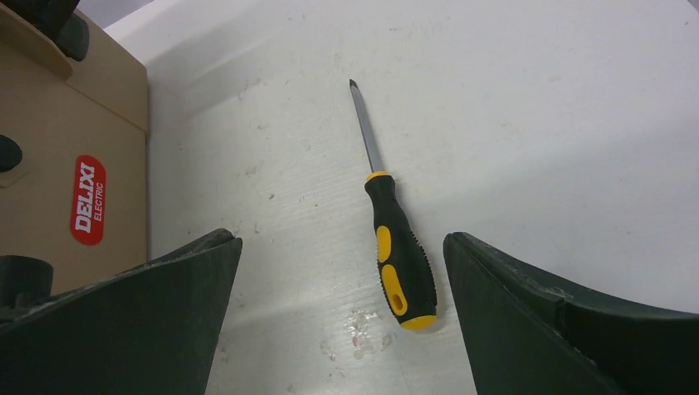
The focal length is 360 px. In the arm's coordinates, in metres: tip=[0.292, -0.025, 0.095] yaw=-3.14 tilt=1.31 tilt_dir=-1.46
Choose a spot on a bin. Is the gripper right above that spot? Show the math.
Bin: pixel (91, 108)
Where the gripper would land: (382, 270)
Gap right in the image ≈ -0.236 m
Gap up in the image ≈ 0.146 m
Image right, in the arm's axes = (cos(yaw), sin(yaw)) = (cos(-3.14), sin(-3.14)) = (-1.000, -0.002)
Image up, in the arm's axes = (-sin(yaw), cos(yaw)) = (0.002, -1.000)
Move = gap right × image right + gap up × image up = -0.236 × (-1.000, -0.002) + 0.146 × (0.002, -1.000) = (0.236, -0.146) m
Goal = tip + move = (0.292, -0.025) + (0.236, -0.146) = (0.528, -0.171) m
Distance to move = √(0.236² + (-0.146)²) = 0.278 m
Lined up (within 0.02 m)? 0.278 ≥ 0.02, so no
